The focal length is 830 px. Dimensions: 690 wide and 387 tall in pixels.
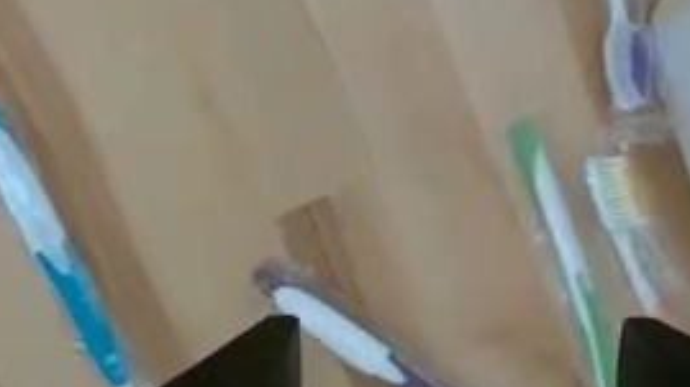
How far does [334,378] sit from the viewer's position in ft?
1.088

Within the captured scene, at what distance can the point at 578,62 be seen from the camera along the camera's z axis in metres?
0.315

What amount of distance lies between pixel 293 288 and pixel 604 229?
0.124 m

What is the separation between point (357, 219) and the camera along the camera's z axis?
0.323m

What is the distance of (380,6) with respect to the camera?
31.1cm

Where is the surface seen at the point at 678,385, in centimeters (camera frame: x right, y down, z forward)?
(3.5, 2.0, 8.5)

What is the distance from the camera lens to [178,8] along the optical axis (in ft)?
1.018

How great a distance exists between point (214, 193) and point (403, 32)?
0.310 ft

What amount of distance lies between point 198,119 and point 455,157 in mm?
98

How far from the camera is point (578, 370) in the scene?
33.2cm

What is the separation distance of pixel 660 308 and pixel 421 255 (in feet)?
0.320

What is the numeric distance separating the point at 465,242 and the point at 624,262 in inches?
2.50

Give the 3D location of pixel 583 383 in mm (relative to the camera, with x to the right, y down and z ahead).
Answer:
(98, 78, 333)

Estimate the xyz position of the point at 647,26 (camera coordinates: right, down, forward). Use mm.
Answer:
(113, -62, 305)

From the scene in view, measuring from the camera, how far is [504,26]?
31.2cm

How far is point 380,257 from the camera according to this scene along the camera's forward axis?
32.5cm

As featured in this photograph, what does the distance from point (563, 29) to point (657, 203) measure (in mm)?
78

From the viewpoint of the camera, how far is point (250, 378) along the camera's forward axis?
0.274 feet
